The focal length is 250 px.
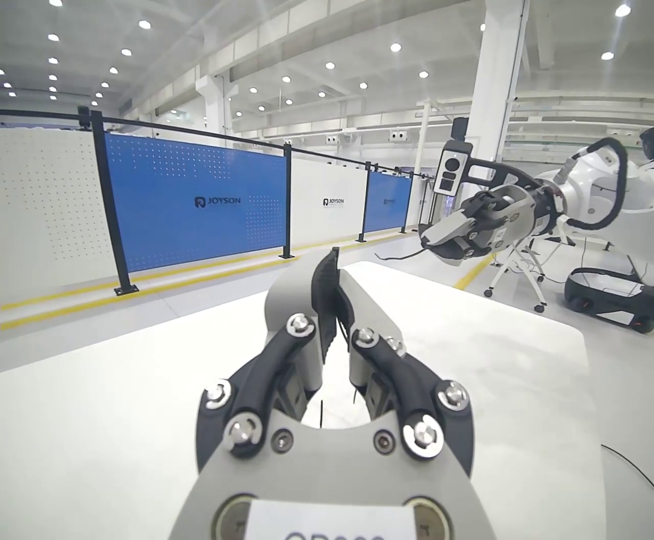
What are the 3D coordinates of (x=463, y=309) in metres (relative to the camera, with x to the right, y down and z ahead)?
(0.294, 0.089, 0.543)

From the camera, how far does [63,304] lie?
1.458 metres

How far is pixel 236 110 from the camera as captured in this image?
18.064 ft

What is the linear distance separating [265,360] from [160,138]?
7.031 ft

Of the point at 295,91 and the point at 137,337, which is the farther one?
the point at 295,91

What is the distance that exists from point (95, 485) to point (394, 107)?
6352 millimetres

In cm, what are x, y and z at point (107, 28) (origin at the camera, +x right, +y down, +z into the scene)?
(-355.2, -380.6, 335.2)

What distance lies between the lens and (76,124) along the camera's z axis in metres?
1.299

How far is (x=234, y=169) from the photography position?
2000 mm

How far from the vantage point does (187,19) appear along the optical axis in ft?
11.830

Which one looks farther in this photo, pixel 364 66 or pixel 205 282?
pixel 364 66

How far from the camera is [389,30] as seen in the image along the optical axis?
430.7 cm

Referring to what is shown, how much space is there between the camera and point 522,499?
0.197 metres

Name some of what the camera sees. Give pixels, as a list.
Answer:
- tie (401, 257)

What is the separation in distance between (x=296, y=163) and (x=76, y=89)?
6111 mm

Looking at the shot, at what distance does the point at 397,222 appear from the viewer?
413.5cm

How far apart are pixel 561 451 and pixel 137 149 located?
2.213m

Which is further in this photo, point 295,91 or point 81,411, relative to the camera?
point 295,91
